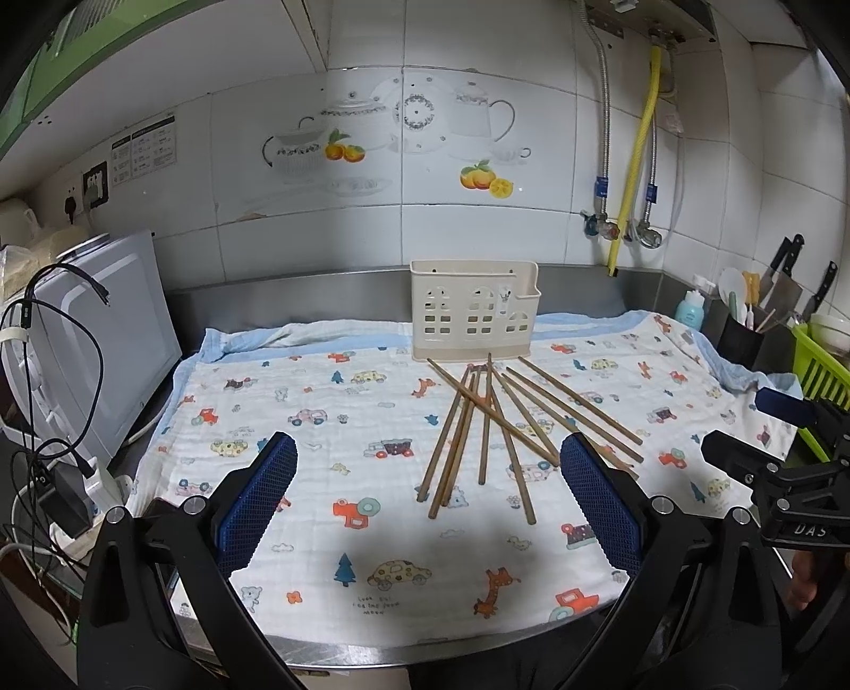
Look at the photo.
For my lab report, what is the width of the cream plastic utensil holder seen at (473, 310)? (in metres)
0.189

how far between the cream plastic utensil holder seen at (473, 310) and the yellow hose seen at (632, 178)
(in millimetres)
451

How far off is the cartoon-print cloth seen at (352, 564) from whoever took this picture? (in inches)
8.8

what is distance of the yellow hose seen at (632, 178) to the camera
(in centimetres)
50.3

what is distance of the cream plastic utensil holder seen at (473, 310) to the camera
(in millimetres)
465

